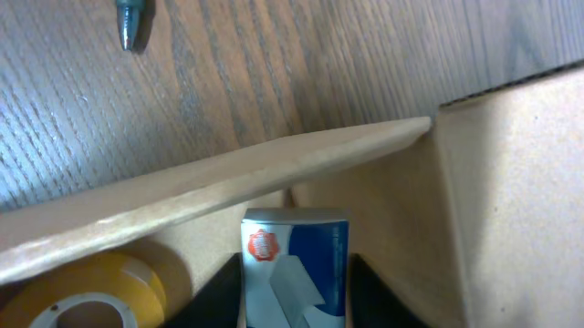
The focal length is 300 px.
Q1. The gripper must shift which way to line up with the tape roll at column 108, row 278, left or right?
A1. left

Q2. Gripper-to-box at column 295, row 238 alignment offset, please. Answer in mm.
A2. right: 1 mm and up: 20 mm

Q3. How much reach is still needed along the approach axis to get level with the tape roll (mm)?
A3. 11 mm

